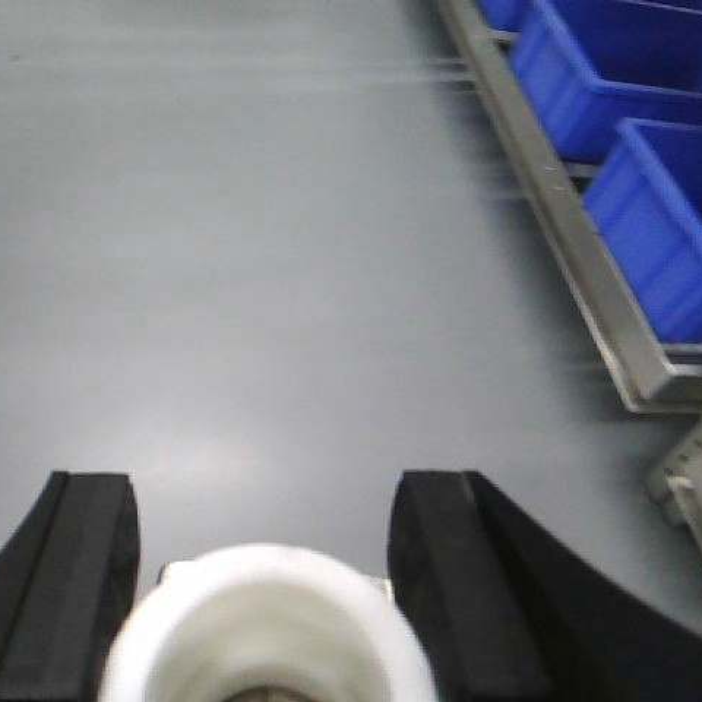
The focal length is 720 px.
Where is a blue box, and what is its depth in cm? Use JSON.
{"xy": [660, 198], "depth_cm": 115.3}
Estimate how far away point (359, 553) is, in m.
1.184
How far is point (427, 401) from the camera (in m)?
1.378
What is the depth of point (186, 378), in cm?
140.1
